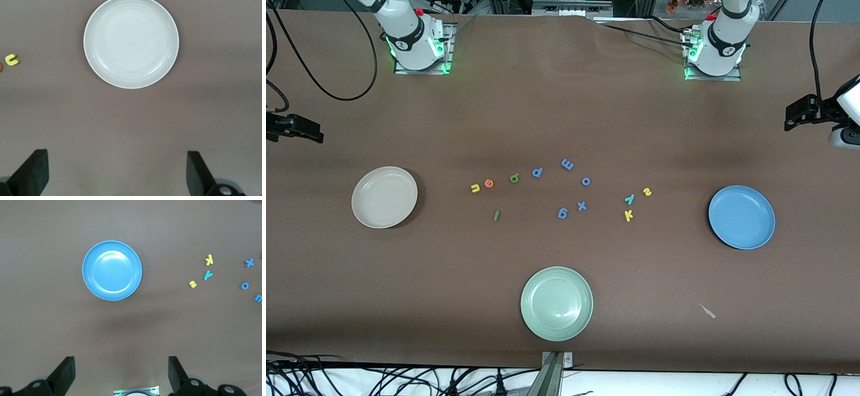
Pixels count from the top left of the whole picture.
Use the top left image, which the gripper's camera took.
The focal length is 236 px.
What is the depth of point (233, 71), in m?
0.531
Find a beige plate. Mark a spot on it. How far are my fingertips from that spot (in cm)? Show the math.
Where the fingertips would meet: pixel (120, 156), depth ≈ 16.4 cm
Beige plate: pixel (132, 41), depth ≈ 50.8 cm
Forward = object depth - fingertip depth = 50.8 - 16.4 = 34.4 cm
Right of the fingertips ≈ 0.4 cm
Down from the fingertips ≈ -12.3 cm
Distance = √(forward² + right² + down²) = √(34.4² + 0.4² + (-12.3)²) = 36.5 cm
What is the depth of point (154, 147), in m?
0.594
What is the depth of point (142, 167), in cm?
61.4
